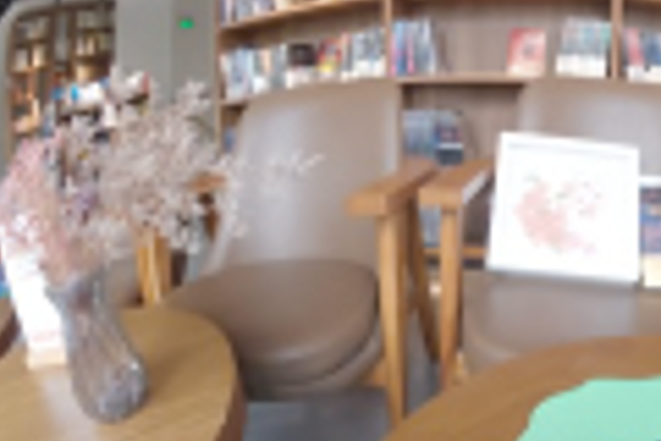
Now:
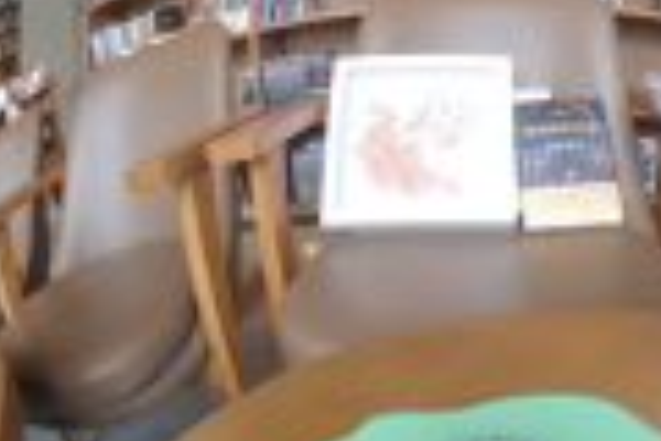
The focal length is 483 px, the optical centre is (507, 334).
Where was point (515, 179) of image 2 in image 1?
[638, 247]
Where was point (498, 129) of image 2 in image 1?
[626, 206]
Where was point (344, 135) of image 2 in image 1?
[506, 197]
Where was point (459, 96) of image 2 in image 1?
[598, 177]
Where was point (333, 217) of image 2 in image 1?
[496, 262]
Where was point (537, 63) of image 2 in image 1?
[656, 153]
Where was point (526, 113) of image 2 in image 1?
[648, 194]
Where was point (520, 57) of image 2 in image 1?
[644, 148]
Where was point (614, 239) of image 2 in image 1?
out of view
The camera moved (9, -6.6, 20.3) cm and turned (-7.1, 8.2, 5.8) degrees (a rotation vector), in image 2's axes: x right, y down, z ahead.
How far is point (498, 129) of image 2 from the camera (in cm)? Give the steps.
Same point in image 1: (626, 206)
Lens distortion: too large to triangulate
Estimated depth ~ 70.5 cm
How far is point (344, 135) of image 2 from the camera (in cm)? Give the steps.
Same point in image 1: (506, 197)
Lens distortion: too large to triangulate
Estimated depth ~ 68.0 cm
